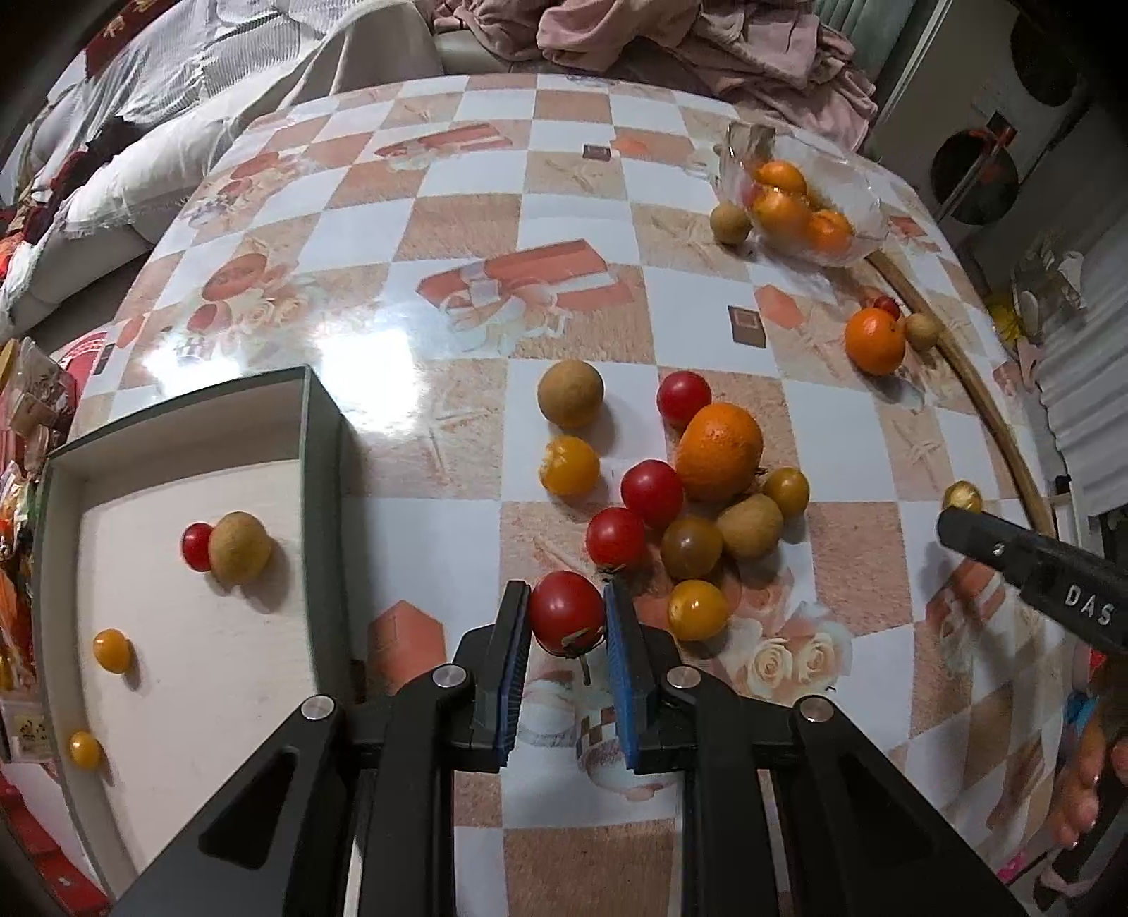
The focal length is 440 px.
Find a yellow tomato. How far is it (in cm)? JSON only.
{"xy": [699, 609], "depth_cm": 13.8}
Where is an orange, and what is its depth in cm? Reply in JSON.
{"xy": [722, 441], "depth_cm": 14.2}
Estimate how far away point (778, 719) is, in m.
0.066
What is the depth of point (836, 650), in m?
0.154
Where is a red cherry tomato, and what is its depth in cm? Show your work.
Position in the image: (652, 492)
Endpoints: (631, 469), (677, 514)
Apparent span = sqrt((677 - 631)^2 + (514 - 469)^2) = 64 px
Actual span: about 2.3 cm
Depth = focal length * actual span / apparent span = 440 * 2.3 / 64 = 15.8 cm
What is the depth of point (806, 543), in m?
0.168
